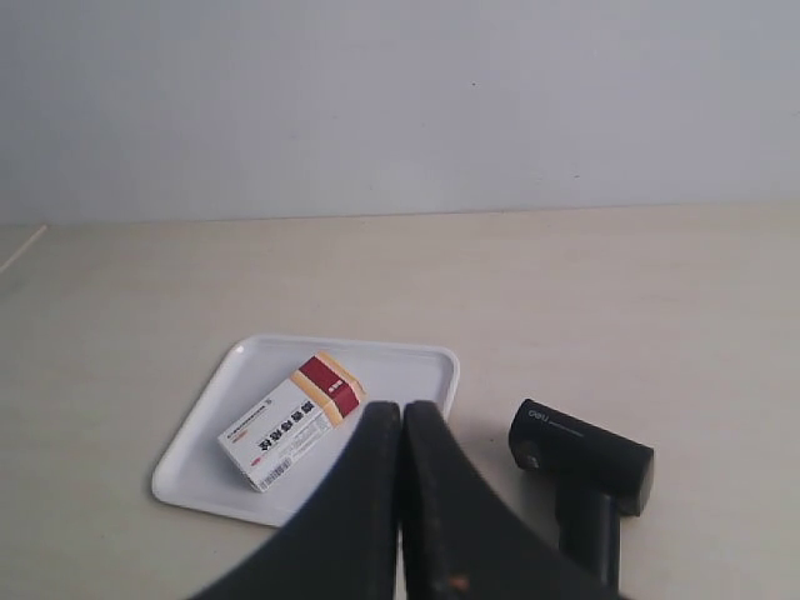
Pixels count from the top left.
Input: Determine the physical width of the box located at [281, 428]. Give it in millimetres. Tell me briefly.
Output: Maybe 62 millimeters.
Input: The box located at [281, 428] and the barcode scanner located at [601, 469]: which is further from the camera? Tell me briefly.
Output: Looks like the box.
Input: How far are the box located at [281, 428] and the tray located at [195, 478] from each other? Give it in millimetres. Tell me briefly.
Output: Roughly 108 millimeters.
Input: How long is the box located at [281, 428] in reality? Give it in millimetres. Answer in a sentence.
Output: It measures roughly 123 millimeters.
